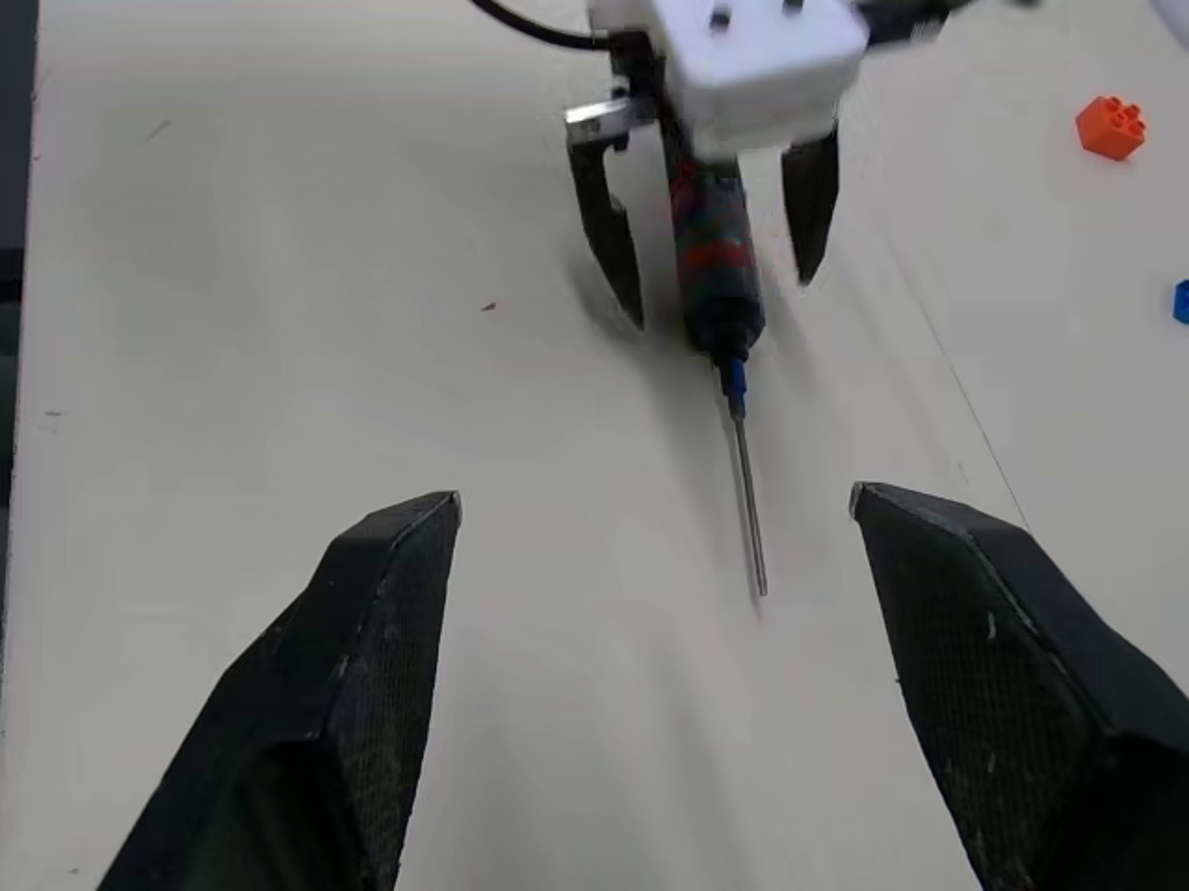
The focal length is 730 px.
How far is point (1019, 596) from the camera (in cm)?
6.6
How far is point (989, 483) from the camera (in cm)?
34.8
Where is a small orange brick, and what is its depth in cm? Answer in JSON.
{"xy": [1111, 129], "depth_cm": 46.6}
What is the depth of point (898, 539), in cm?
8.9
